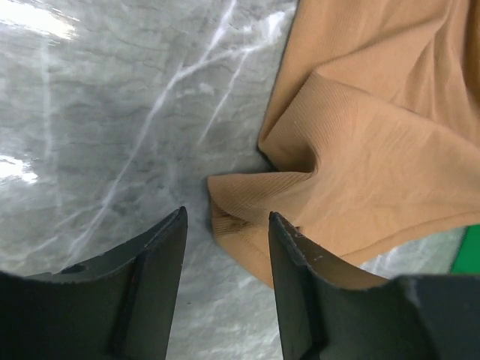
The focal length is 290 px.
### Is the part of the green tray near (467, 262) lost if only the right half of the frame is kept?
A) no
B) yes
A

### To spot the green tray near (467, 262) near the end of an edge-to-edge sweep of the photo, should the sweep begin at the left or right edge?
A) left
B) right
A

